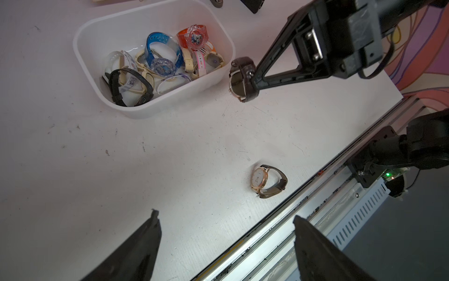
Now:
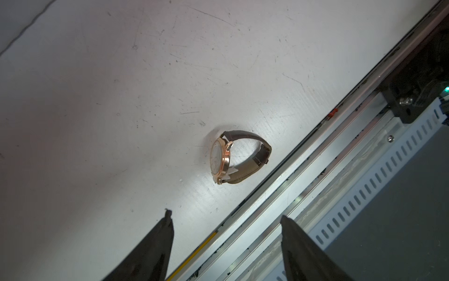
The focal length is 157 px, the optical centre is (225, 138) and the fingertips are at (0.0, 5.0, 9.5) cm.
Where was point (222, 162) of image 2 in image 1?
[262, 180]
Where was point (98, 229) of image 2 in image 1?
[176, 210]
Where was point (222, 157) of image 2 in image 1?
[263, 177]
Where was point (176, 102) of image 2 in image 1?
[237, 145]
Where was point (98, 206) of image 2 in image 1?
[181, 193]
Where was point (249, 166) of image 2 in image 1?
[273, 190]
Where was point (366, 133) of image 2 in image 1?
[341, 190]
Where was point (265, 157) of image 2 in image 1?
[283, 185]
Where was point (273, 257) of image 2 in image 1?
[287, 267]
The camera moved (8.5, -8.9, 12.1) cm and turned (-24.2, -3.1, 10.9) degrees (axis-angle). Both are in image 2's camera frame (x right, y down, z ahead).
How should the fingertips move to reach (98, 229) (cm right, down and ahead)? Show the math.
In image 1: (176, 210)
Lens distortion: small
With the camera's turn undone = (176, 210) rotated by (24.2, 3.1, -10.9) degrees = (196, 145)
Parallax in x = 196 - 98 = 98 px
Pixels from centre = 196 - 225 = -29 px
Depth = (focal length * move right - pixels from centre * move ahead) / parallax = (157 * 8.5 - (-29) * 12.1) / 98 = (1334.5 - (-350.9)) / 98 = 1685.4 / 98 = 17.2 cm
Right of the camera ~ -13.9 cm
Down from the camera ~ 9.4 cm
Offset = (right, down, depth) - fingertips = (-13.9, 9.4, 17.2) - (0.0, 5.0, 9.5) = (-13.9, 4.4, 7.7) cm
Between the fingers? no
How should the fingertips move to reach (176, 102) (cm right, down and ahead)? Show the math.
In image 1: (237, 145)
Lens distortion: small
With the camera's turn undone = (237, 145) rotated by (24.2, 3.1, -10.9) degrees = (241, 72)
Parallax in x = 241 - 176 = 65 px
Pixels from centre = 241 - 225 = 16 px
Depth = (focal length * move right - pixels from centre * move ahead) / parallax = (157 * 8.5 - 16 * 12.1) / 65 = (1334.5 - 193.6) / 65 = 1140.9 / 65 = 17.6 cm
Right of the camera ~ -5.4 cm
Down from the camera ~ -3.7 cm
Offset = (right, down, depth) - fingertips = (-5.4, -3.7, 17.6) - (0.0, 5.0, 9.5) = (-5.4, -8.7, 8.1) cm
Between the fingers? no
